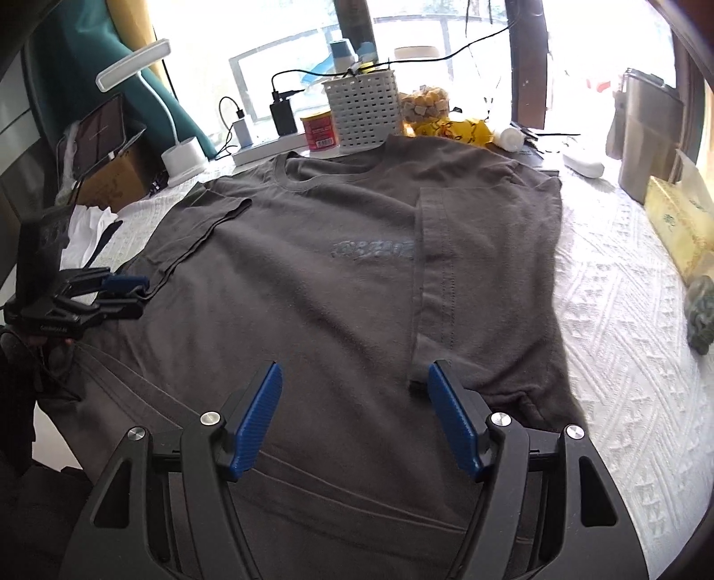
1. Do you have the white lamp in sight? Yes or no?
Yes.
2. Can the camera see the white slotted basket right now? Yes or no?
Yes.
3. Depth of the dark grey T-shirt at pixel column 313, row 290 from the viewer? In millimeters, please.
It's roughly 185 mm from the lens.
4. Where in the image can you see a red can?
column 319, row 131
